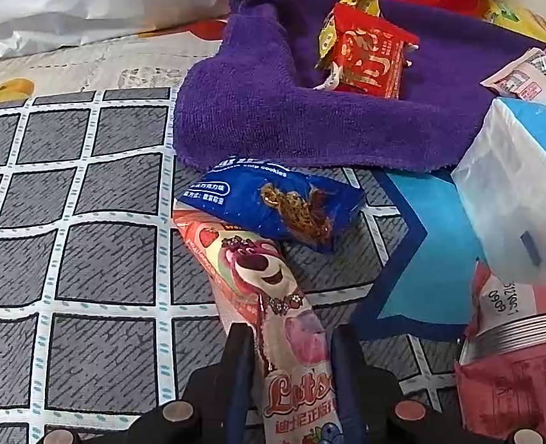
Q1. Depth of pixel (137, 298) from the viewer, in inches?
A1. 5.1 inches

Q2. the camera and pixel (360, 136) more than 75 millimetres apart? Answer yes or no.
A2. yes

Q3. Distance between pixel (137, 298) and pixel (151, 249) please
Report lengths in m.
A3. 0.021 metres

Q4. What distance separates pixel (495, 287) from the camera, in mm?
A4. 112 millimetres

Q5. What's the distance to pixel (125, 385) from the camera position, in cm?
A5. 11.0 centimetres

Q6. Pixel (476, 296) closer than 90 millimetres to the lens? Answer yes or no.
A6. no

